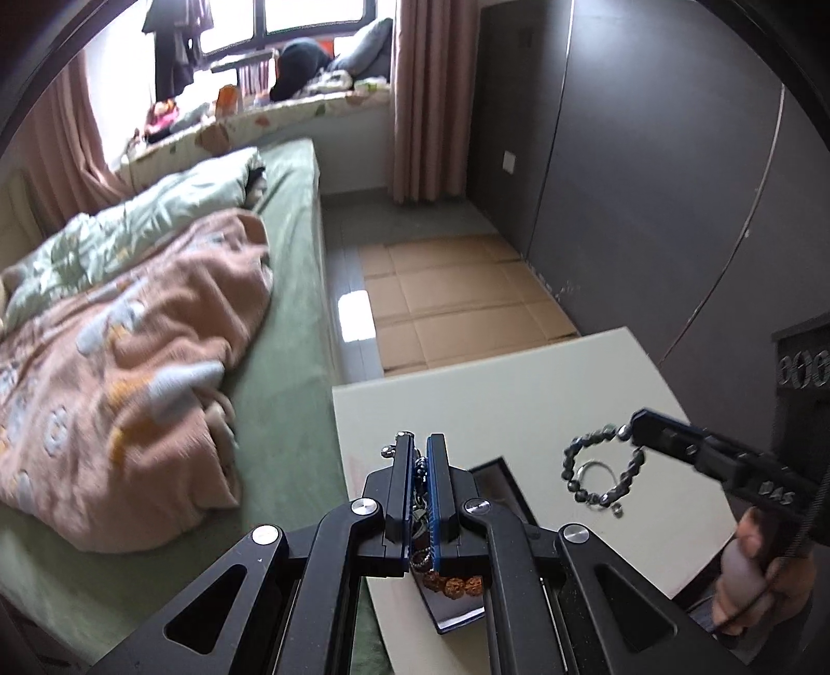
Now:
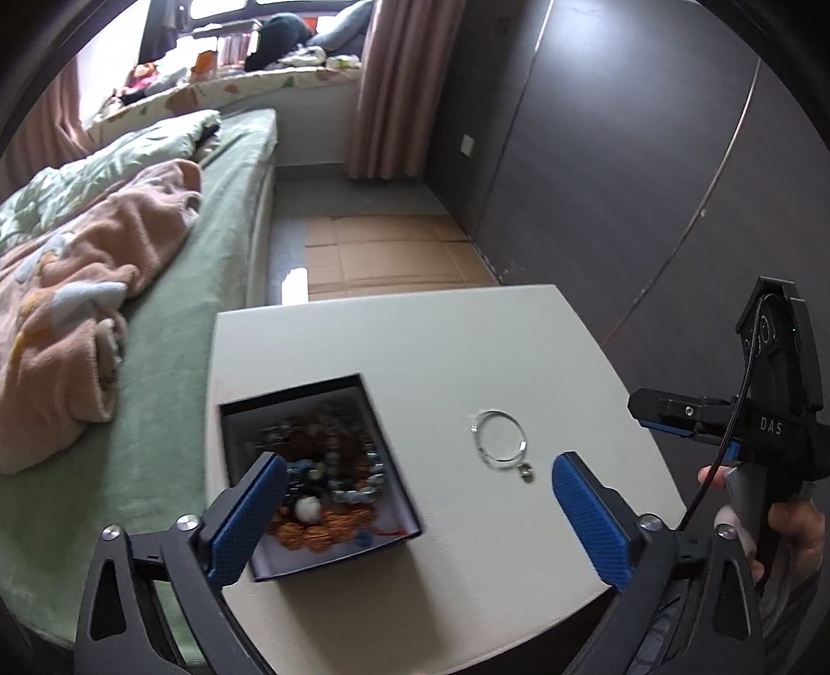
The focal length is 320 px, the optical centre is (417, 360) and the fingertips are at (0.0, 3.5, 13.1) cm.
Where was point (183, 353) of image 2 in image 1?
[305, 433]
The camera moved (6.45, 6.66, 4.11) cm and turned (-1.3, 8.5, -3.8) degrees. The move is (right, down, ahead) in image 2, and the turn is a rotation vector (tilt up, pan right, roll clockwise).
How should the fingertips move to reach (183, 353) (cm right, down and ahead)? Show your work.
In image 1: (305, 433)
Lens distortion: too large to triangulate
Estimated depth ≈ 25.6 cm
Right of the camera ≈ -23.3 cm
Down from the camera ≈ -0.7 cm
From the fingertips = (right, down, depth) - fingertips = (-23.3, -0.7, 25.6) - (0.0, 3.5, 13.1) = (-23.3, -4.2, 12.5) cm
Between the fingers? no
